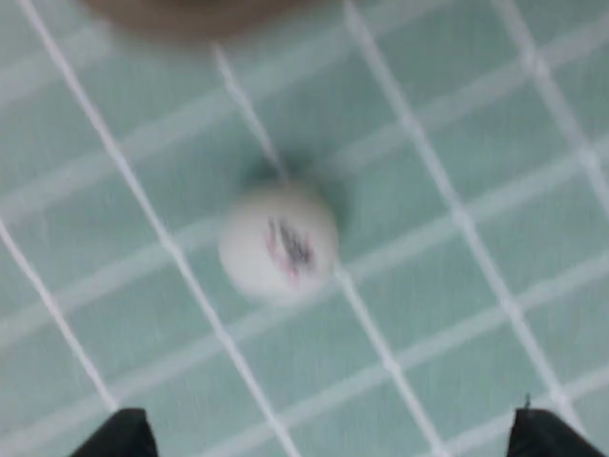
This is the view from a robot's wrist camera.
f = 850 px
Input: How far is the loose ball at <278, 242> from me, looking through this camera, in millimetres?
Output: 308
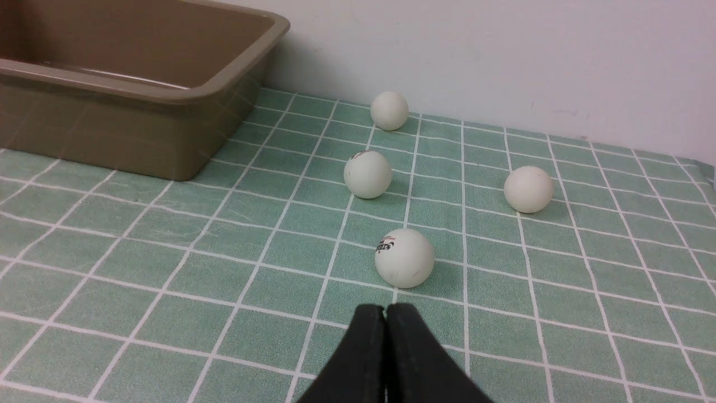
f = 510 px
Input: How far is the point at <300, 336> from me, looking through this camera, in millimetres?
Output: 308
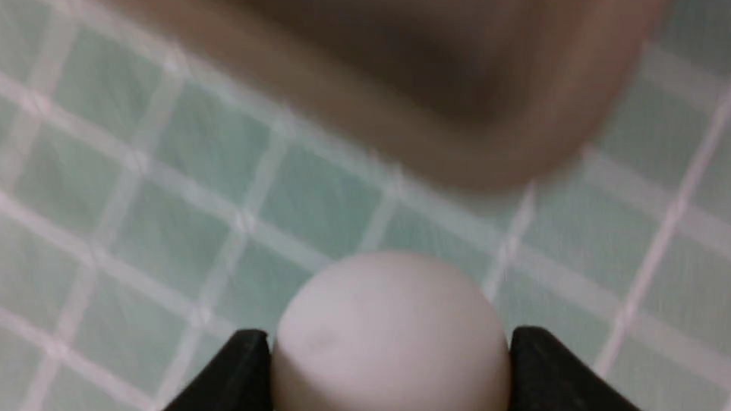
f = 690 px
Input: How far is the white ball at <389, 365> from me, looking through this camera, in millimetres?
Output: 101
